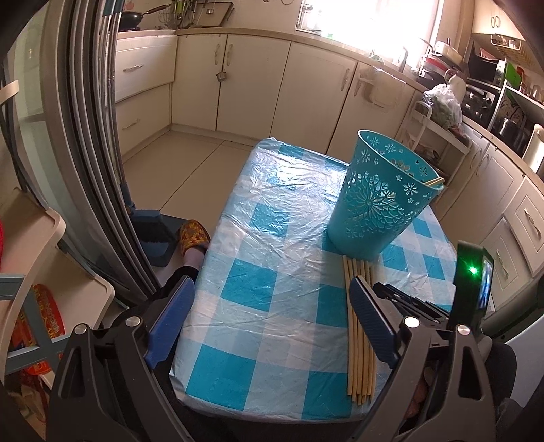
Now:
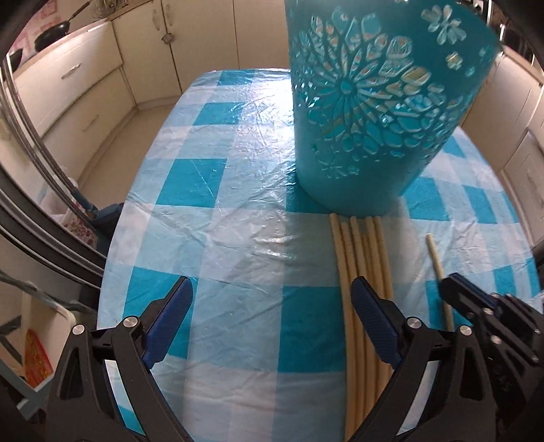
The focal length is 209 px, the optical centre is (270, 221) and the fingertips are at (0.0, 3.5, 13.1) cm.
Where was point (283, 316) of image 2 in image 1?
[319, 296]
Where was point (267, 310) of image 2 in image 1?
[312, 292]
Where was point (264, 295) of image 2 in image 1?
[311, 286]
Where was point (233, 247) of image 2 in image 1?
[296, 260]
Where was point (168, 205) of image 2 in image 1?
[256, 229]
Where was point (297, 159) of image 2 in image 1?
[330, 224]
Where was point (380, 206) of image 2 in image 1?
[369, 256]
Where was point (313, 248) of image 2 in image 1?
[334, 269]
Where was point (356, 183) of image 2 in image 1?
[360, 242]
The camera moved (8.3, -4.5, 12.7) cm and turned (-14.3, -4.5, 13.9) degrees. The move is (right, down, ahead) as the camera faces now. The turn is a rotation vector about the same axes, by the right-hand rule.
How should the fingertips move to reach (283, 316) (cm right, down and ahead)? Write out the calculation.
Same point in image 1: (319, 296)
Lens distortion: small
Corrected for the turn = (319, 296) rotated by (14.3, 4.5, -13.9) degrees = (344, 227)
Shift in y = 227 - 316 = -89 px
Pixels from centre = 227 - 221 = 6 px
Depth = (focal length × move down - pixels from centre × move ahead) / shift = (209 × (-4.5) - 6 × 12.7) / (-89) = (-940.5 - 76.2) / (-89) = -1016.7 / (-89) = 11.4 cm
Right of the camera ≈ 0.8 cm
Down from the camera ≈ 5.7 cm
From the fingertips = (right, down, depth) - fingertips = (0.8, 5.7, 11.4) - (0.0, 3.5, 13.1) = (0.8, 2.2, -1.7) cm
Would closing now pinch that exact spot? maybe
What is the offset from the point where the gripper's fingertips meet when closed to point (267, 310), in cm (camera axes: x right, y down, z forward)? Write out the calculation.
Same point in image 1: (312, 292)
Lens distortion: small
Corrected for the turn = (312, 292) rotated by (14.3, 4.5, -13.9) degrees = (336, 225)
Shift in y = 225 - 310 = -85 px
Pixels from centre = 225 - 221 = 4 px
Depth = (focal length × move down - pixels from centre × move ahead) / shift = (209 × (-4.5) - 4 × 12.7) / (-85) = (-940.5 - 50.8) / (-85) = -991.3 / (-85) = 11.7 cm
Right of the camera ≈ -0.2 cm
Down from the camera ≈ 5.4 cm
From the fingertips = (right, down, depth) - fingertips = (-0.2, 5.4, 11.7) - (0.0, 3.5, 13.1) = (-0.2, 1.9, -1.4) cm
Would closing now pinch that exact spot? maybe
